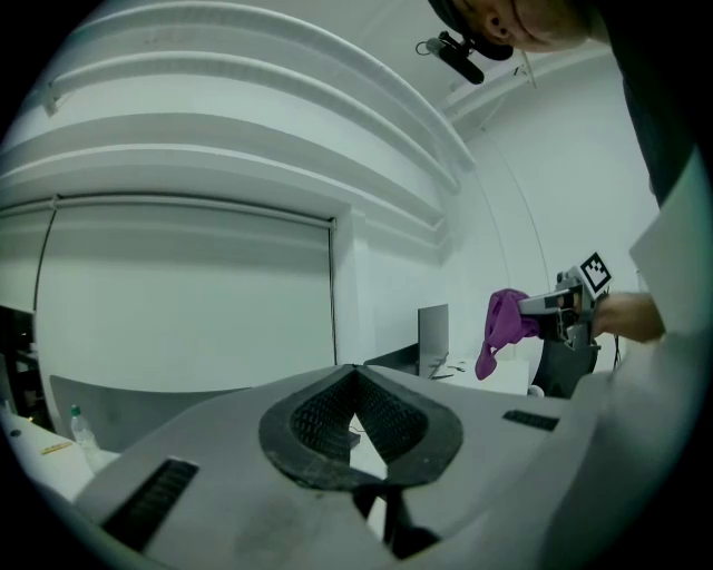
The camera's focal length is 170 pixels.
Prompt: Any idea how far the spot at column 316, row 354 is from the cloth at column 505, row 324, in m?
Response: About 0.820 metres

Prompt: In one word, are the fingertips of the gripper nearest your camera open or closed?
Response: Closed

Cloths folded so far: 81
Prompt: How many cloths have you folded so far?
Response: 81 cloths

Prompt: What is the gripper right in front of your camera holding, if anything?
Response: Nothing

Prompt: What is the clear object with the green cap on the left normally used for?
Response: It is a bottle, normally used for holding drinks such as water.

Prompt: Is the spot at column 416, row 297 less than 0.8 metres out from the lens?
Response: No

Prompt: Distance between the spot at column 403, row 194 and the spot at column 364, row 193 please
(Unit: m)
Response: About 0.324 metres

Prompt: From the viewpoint of this shot, is the spot at column 457, row 290 under 1.8 metres away?
Response: Yes

